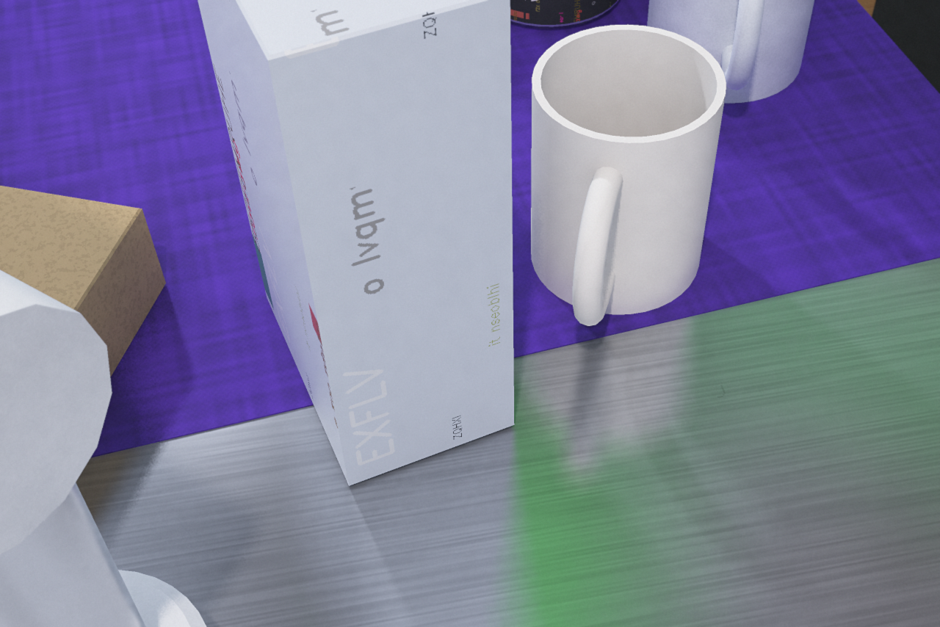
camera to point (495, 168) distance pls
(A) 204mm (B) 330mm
(B) 330mm
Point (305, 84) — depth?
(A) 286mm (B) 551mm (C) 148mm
(A) 286mm
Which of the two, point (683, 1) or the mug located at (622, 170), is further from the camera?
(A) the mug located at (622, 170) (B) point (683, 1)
(B) point (683, 1)
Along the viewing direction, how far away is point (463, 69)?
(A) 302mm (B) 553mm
(A) 302mm
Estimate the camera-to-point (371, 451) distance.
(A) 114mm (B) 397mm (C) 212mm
(B) 397mm
